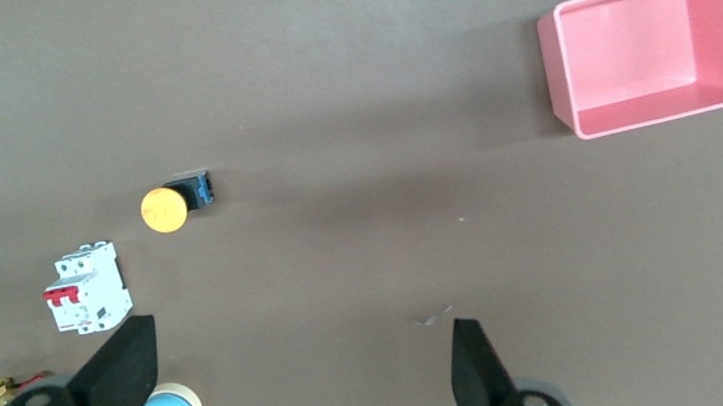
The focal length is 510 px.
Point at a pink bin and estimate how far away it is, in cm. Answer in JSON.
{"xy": [659, 48], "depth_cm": 44.7}
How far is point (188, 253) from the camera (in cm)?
51.1
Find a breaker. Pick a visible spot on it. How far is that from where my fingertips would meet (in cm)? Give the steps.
Where the fingertips would meet: at (309, 332), depth ~ 16.4 cm
Breaker: at (88, 302), depth ~ 46.1 cm
Ahead = object depth - fingertip depth = 46.1 - 16.4 = 29.7 cm
Right of the fingertips ~ -22.3 cm
Down from the fingertips ~ 8.2 cm
Distance = sqrt(ahead**2 + right**2 + down**2) = sqrt(29.7**2 + (-22.3)**2 + 8.2**2) = 38.0 cm
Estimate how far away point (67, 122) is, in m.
0.49
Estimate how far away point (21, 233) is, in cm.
51.8
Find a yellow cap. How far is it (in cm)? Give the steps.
Position in the image: (163, 205)
Edge pixels: (141, 210), (187, 210)
Size in pixels = 187 - 141 = 46 px
Real size ~ 3.9 cm
Depth = focal length * real size / size in pixels = 510 * 3.9 / 46 = 43.2 cm
